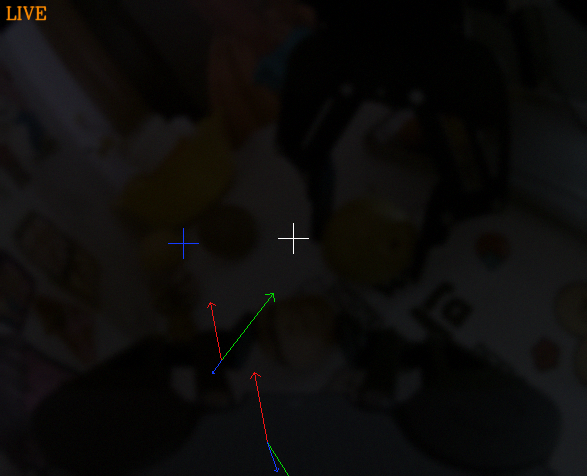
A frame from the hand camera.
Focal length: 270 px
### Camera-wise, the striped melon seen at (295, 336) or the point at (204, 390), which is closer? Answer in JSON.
{"answer": "point at (204, 390)"}

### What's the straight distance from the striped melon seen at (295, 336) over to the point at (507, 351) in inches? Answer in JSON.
{"answer_in": 4.6}

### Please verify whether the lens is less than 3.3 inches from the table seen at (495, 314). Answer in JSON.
{"answer": false}

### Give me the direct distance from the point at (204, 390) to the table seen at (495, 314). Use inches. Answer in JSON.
{"answer_in": 5.8}

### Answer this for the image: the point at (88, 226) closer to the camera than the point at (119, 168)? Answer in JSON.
{"answer": true}

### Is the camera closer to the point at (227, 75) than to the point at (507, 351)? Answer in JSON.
{"answer": false}

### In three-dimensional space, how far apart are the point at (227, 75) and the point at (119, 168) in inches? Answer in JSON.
{"answer_in": 16.9}

